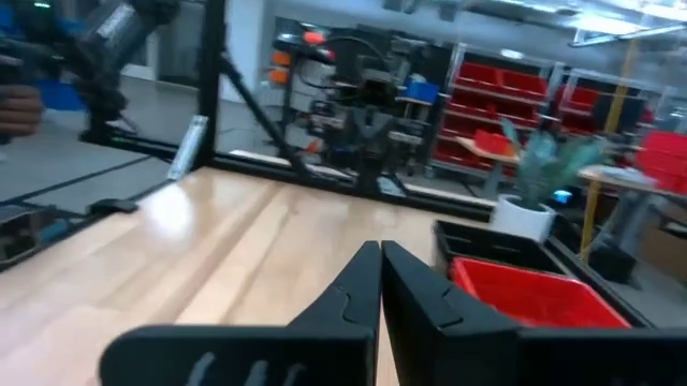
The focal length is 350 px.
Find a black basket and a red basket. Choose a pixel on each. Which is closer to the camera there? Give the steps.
Black basket: at (464, 241), depth ≈ 52.2 cm
Red basket: at (547, 300), depth ≈ 39.4 cm
Depths: 39.4 < 52.2
Closer: red basket
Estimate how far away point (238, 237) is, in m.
0.490
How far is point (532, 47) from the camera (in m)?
4.139
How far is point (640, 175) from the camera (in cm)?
241.2
